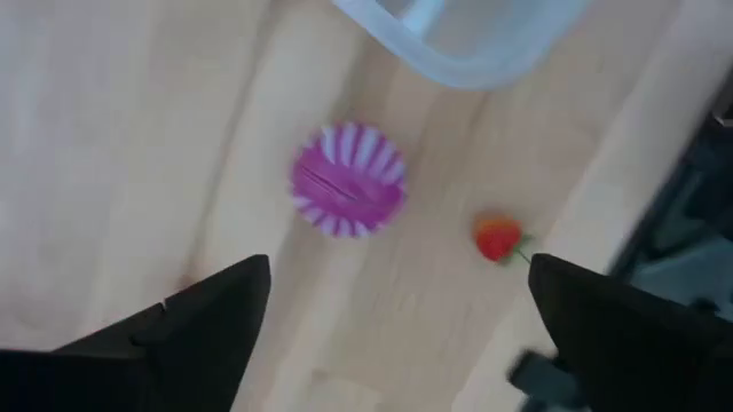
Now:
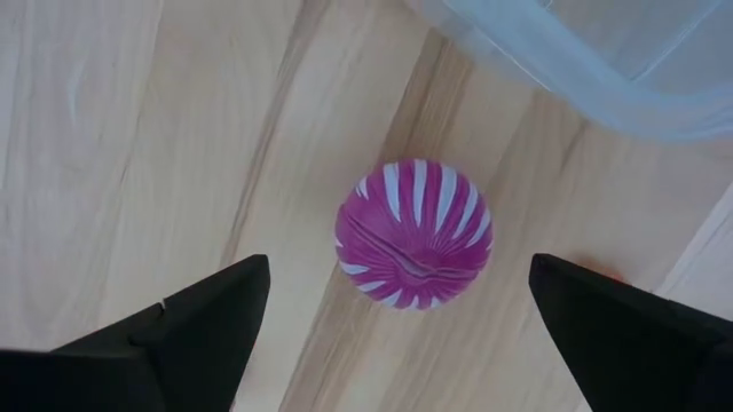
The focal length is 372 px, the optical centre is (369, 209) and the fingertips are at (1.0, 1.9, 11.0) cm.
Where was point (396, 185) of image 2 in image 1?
[331, 139]
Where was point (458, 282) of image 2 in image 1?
[379, 212]
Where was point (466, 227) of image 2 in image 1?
[384, 170]
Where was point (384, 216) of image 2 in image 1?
[320, 160]
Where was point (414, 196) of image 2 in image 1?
[343, 146]
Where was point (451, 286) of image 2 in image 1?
[375, 216]
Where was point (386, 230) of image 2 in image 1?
[324, 170]
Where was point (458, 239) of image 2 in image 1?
[378, 179]
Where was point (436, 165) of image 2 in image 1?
[363, 127]
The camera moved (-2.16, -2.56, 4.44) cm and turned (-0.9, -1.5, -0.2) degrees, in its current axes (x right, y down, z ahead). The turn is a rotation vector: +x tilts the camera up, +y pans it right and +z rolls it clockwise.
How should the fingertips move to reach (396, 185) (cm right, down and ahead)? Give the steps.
Same point in image 1: (331, 139)
Lens distortion: small
Corrected for the turn = (331, 139) rotated by (0.9, 1.5, 0.2) degrees = (341, 133)
Shift in x = 341 - 396 = -55 px
Pixels from centre = 341 - 369 = -28 px
Depth = (focal length * move right - pixels from centre * move ahead) / shift = (372 * (-2.16) - (-28) * 4.44) / (-55) = (-803.52 - (-124.32)) / (-55) = -679.2 / (-55) = 12.3 cm
Right of the camera = (x - centre x) * depth / focal length = (396 - 369) * 12.3 / 372 = 0.9 cm
Down from the camera = (y - centre y) * depth / focal length = (185 - 209) * 12.3 / 372 = -0.8 cm
From the fingertips = (right, down, depth) - fingertips = (0.9, -0.8, 12.3) - (1.0, 1.9, 11.0) = (-0.1, -2.7, 1.3) cm
Between the fingers? no
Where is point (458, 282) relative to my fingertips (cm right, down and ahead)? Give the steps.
Same point in image 1: (379, 212)
Lens distortion: small
Corrected for the turn = (379, 212) rotated by (0.9, 1.5, 0.2) degrees = (389, 206)
Shift in y = 206 - 282 = -76 px
Pixels from centre = 206 - 209 = -3 px
Depth = (focal length * move down - pixels from centre * move ahead) / shift = (372 * (-2.56) - (-3) * 4.44) / (-76) = (-952.32 - (-13.32)) / (-76) = -939 / (-76) = 12.4 cm
Right of the camera = (x - centre x) * depth / focal length = (458 - 369) * 12.4 / 372 = 3.0 cm
Down from the camera = (y - centre y) * depth / focal length = (282 - 209) * 12.4 / 372 = 2.4 cm
From the fingertips = (right, down, depth) - fingertips = (3.0, 2.4, 12.4) - (1.0, 1.9, 11.0) = (2.0, 0.5, 1.4) cm
Between the fingers? maybe
